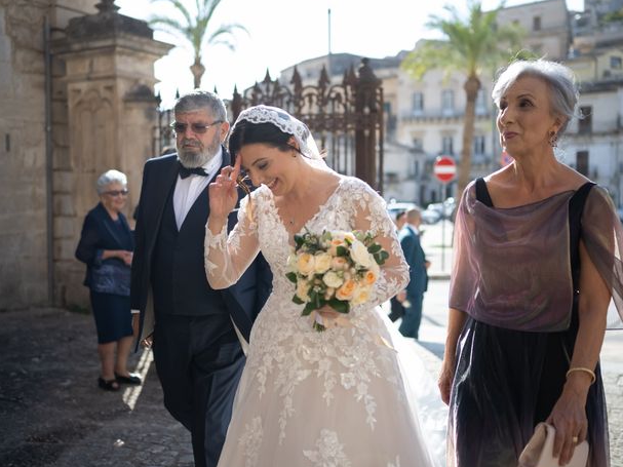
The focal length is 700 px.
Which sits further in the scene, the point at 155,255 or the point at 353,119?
the point at 353,119

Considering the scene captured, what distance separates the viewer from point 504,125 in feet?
9.02

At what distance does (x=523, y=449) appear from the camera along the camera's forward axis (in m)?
2.63

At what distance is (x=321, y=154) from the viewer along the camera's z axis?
3.76 m

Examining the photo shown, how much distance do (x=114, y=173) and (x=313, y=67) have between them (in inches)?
2356

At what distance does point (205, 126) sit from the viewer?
4.07 metres

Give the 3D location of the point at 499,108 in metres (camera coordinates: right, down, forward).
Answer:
(0.77, -0.51, 2.89)

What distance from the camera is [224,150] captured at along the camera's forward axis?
4.28 m

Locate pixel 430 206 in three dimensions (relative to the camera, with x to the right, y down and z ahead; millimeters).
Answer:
(8576, -1923, 50716)

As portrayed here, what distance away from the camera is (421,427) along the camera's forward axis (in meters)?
3.20

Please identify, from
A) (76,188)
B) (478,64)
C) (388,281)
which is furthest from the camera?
(478,64)

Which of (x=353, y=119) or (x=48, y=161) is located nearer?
(x=353, y=119)

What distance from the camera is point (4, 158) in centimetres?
930

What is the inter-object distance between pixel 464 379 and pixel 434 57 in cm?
3108

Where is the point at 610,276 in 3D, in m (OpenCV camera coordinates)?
(1.08, 0.16, 2.54)

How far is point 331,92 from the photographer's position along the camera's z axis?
8055 millimetres

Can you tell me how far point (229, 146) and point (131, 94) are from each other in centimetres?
641

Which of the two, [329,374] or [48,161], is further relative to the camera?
[48,161]

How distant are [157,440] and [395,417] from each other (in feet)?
8.62

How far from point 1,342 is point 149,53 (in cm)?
414

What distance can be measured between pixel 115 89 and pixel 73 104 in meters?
0.81

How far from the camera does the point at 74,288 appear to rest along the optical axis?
9.77 m

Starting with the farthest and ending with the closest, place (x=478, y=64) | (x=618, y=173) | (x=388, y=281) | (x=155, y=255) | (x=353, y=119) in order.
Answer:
(x=618, y=173) → (x=478, y=64) → (x=353, y=119) → (x=155, y=255) → (x=388, y=281)
